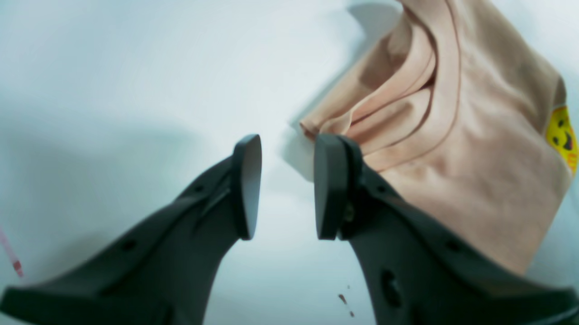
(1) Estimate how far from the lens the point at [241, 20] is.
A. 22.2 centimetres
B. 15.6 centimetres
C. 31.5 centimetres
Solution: A. 22.2 centimetres
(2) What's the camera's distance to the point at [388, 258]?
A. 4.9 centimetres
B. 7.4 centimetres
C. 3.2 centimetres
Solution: B. 7.4 centimetres
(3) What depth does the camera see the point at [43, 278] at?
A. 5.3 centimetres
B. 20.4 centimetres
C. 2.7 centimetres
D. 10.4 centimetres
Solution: B. 20.4 centimetres
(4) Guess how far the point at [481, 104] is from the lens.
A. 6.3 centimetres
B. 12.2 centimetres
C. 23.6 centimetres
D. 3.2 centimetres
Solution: C. 23.6 centimetres
